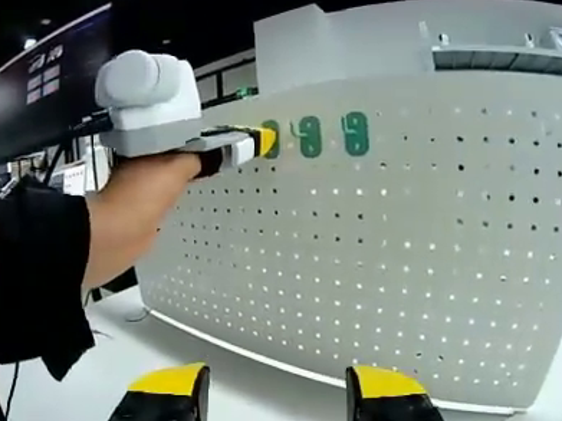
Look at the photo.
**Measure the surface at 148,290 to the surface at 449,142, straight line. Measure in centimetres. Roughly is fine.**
58 centimeters

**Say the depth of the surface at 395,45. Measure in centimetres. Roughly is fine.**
235 centimeters

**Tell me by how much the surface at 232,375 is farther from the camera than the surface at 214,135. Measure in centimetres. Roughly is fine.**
13 centimeters

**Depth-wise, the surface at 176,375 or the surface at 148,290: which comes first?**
the surface at 176,375

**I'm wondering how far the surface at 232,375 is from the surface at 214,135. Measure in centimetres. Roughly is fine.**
33 centimeters

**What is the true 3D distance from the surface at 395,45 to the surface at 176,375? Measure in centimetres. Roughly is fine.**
296 centimeters

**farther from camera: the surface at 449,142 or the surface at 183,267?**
the surface at 183,267

